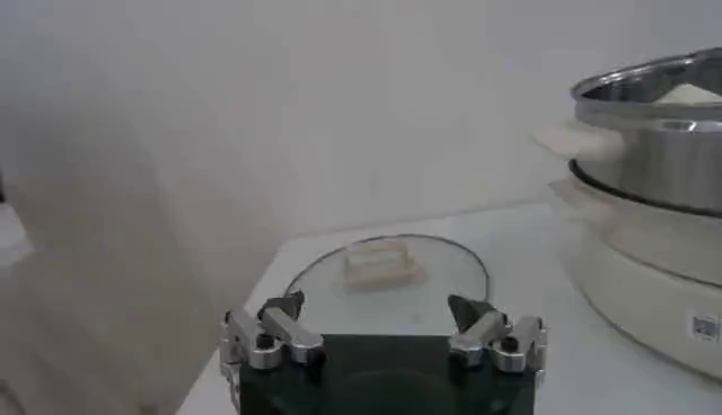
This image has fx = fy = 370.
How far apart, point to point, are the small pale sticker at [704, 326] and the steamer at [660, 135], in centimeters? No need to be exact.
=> 15
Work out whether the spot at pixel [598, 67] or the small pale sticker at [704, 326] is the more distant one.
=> spot at pixel [598, 67]
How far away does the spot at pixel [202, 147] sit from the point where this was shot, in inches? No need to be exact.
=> 27
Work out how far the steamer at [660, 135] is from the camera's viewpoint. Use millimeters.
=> 253
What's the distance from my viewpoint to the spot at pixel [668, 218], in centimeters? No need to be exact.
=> 27
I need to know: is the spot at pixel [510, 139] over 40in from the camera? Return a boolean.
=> false
